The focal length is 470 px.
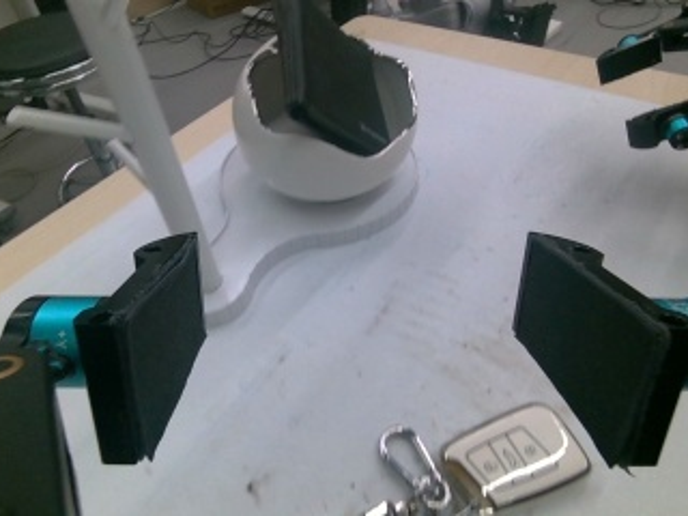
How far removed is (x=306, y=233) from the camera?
0.342 metres

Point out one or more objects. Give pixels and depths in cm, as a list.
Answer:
- key fob (510,459): 22.9 cm

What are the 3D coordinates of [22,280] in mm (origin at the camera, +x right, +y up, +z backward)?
(-246, -17, -342)

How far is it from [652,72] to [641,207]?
236 millimetres

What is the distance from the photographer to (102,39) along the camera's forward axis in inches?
7.37

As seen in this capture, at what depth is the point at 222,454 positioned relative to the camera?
0.817 ft

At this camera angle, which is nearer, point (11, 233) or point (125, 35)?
point (125, 35)

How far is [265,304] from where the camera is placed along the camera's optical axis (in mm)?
317

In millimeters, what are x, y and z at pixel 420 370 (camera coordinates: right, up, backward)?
(45, -67, -280)

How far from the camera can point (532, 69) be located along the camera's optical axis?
1.751 feet

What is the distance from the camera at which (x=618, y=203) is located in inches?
14.65

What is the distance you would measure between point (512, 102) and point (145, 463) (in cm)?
45.0

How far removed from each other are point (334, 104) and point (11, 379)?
0.836ft

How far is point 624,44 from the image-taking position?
1.161ft

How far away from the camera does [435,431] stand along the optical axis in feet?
0.839

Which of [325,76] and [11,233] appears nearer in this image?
[325,76]

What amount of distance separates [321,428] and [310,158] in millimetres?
166

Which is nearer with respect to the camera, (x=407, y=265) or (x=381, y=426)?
(x=381, y=426)
